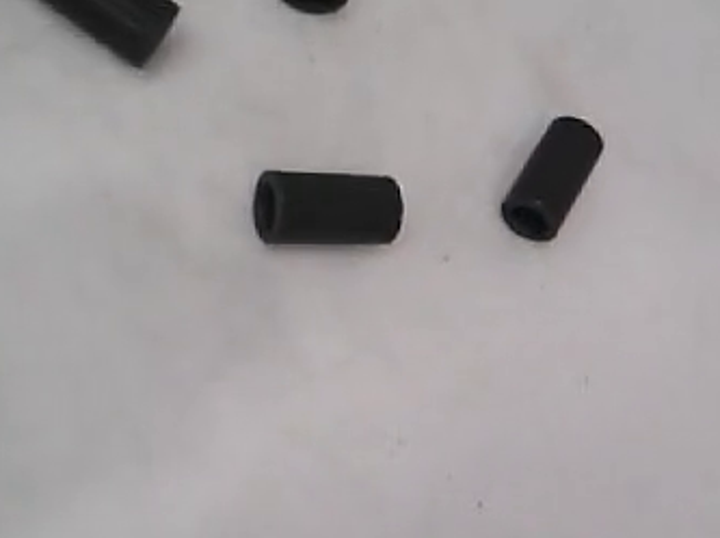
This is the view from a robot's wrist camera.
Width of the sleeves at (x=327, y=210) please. 1.8 cm
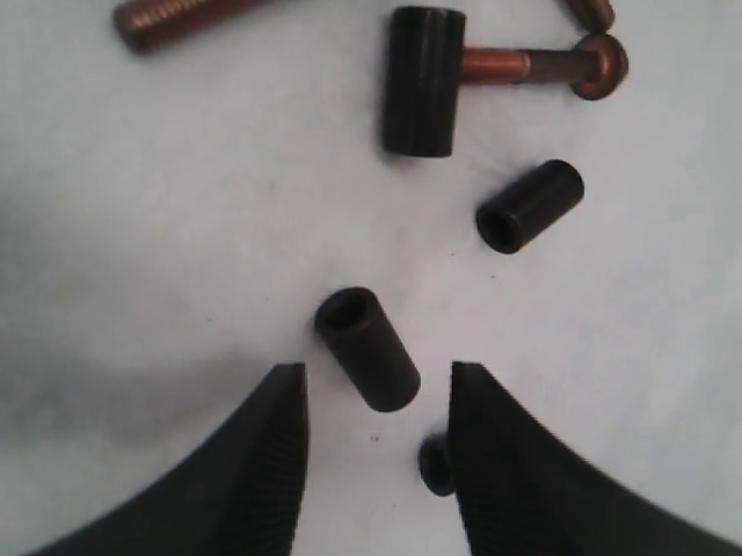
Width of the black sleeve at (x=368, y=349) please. 1.8 cm
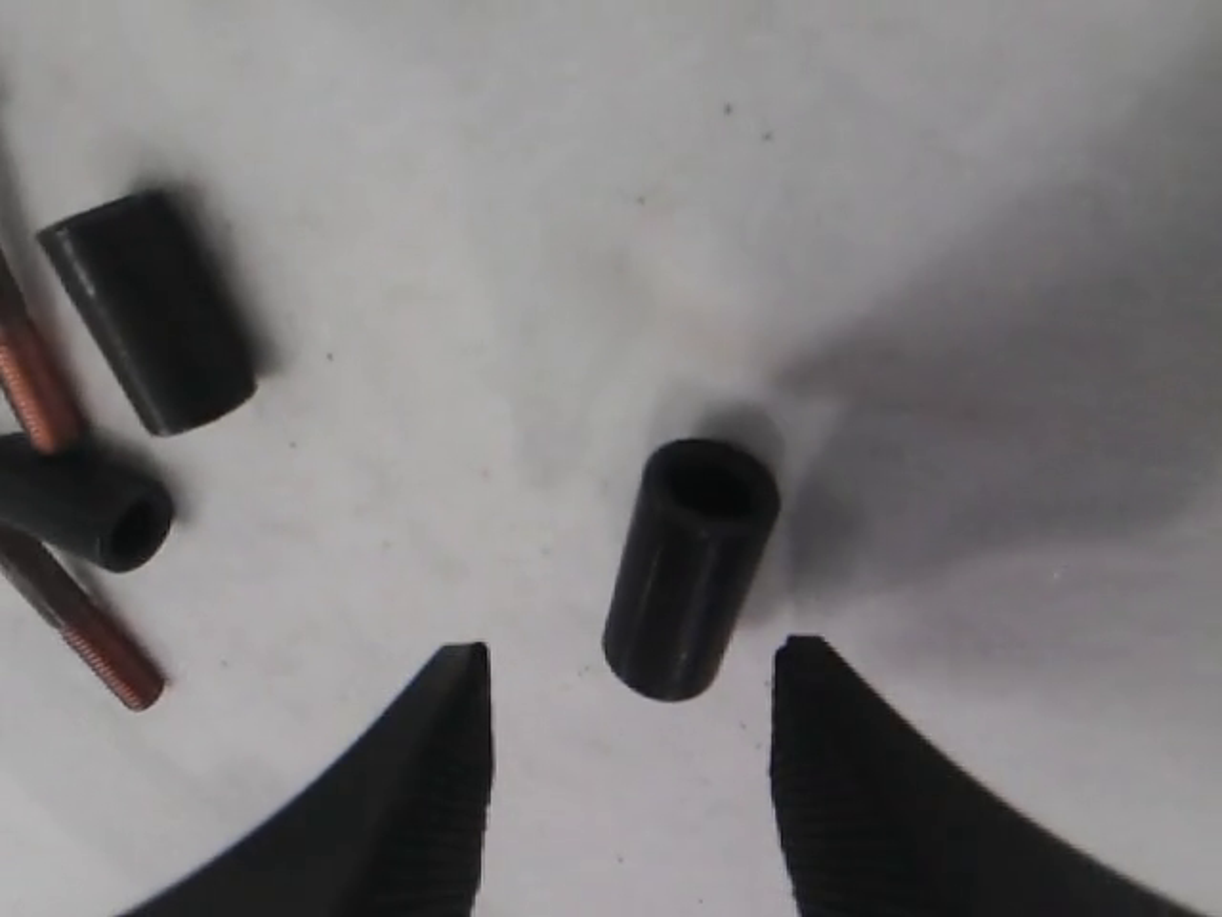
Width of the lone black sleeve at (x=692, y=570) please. 1.7 cm
